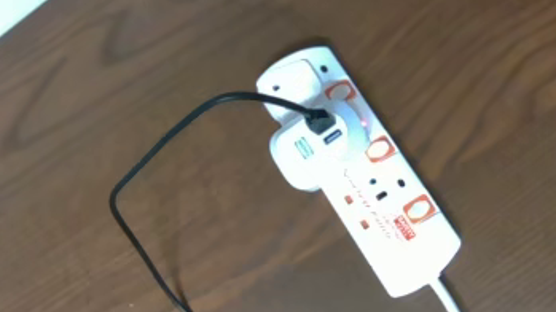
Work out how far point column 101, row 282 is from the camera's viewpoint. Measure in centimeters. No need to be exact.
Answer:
Close to 47 cm.
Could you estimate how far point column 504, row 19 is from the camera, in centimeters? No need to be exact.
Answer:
41 cm.
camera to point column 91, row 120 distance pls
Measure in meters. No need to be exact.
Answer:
Point column 91, row 120 sits about 0.49 m away.
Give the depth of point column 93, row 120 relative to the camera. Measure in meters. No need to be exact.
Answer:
Close to 0.49 m.
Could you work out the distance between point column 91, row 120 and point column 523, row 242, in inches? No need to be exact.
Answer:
Roughly 15 in.
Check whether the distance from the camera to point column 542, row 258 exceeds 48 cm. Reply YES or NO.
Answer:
NO.
